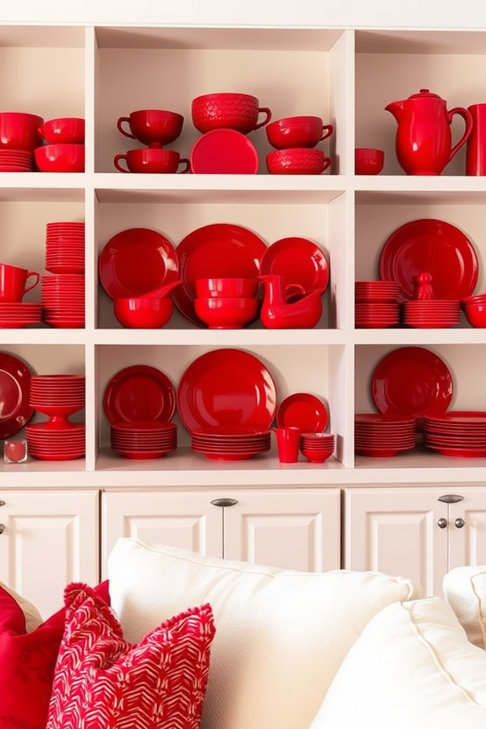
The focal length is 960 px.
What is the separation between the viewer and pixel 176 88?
11.5 ft

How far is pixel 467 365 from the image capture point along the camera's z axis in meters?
3.65

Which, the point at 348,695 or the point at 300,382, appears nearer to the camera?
the point at 348,695

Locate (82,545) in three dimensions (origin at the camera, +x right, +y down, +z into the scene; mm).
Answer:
(-519, 585, 3087)

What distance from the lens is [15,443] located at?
3179 millimetres

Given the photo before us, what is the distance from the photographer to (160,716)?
143cm

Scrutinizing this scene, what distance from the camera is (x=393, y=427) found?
335 cm

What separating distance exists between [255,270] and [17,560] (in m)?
1.33

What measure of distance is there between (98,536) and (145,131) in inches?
54.0

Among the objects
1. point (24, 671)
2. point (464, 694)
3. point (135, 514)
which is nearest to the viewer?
point (464, 694)

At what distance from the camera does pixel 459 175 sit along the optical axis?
11.4 ft

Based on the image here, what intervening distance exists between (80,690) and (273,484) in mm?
1744

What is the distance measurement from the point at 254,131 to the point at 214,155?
27cm

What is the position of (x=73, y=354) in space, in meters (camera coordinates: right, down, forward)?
(-0.62, -0.04, 3.51)

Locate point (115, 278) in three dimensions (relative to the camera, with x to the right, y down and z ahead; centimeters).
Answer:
(-46, -31, 349)

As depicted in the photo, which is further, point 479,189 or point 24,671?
point 479,189

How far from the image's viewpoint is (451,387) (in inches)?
143

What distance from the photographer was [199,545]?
10.2 ft

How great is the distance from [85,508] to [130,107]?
1461 millimetres

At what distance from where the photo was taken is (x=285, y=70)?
3544 mm

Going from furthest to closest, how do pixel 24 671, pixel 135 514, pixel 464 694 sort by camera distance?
pixel 135 514
pixel 24 671
pixel 464 694

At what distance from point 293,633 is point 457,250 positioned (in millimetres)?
2341

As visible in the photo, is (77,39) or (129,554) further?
(77,39)
